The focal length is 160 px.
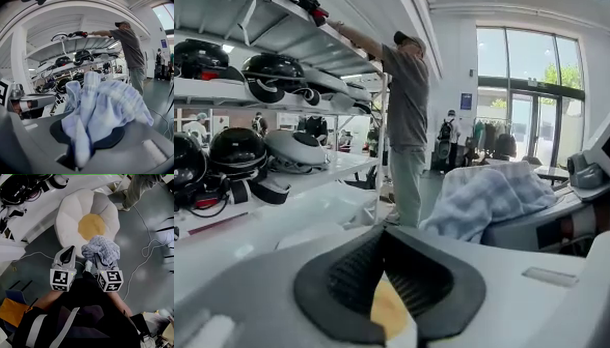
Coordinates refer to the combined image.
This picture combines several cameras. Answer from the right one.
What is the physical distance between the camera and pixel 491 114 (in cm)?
365.5

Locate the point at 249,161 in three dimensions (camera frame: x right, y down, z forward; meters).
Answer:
(-0.614, -0.038, 0.528)

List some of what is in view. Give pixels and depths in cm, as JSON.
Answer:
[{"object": "cloth", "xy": [488, 198], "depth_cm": 13.1}]

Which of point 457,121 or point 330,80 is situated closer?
point 330,80

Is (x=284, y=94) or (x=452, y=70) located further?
(x=452, y=70)

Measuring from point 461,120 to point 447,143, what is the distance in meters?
0.926

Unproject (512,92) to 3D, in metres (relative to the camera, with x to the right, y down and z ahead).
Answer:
(3.295, -2.081, 3.355)

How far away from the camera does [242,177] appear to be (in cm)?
49.2

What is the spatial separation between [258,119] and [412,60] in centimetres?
508.4

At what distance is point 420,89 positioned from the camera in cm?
91.8

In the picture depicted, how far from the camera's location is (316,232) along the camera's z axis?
740 millimetres

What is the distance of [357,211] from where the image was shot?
1243 mm

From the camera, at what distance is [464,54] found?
3268 mm

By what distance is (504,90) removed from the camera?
3393 millimetres

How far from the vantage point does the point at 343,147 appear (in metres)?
4.563

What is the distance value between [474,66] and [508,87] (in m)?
1.106

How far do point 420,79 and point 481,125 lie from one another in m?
3.431

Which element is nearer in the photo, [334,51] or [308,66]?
[334,51]
